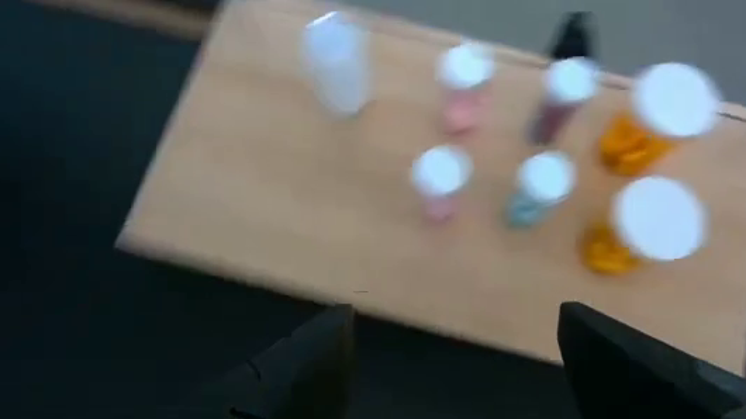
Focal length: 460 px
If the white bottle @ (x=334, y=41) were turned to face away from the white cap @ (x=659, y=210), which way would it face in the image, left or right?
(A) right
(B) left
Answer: B
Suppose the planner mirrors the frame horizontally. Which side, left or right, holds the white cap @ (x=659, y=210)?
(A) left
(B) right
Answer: A
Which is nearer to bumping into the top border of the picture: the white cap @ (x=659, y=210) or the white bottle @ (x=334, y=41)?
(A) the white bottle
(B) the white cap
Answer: A
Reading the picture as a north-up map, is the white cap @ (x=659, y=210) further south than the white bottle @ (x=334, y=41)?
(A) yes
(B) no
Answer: A
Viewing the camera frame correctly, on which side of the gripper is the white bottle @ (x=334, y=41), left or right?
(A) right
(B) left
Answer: B
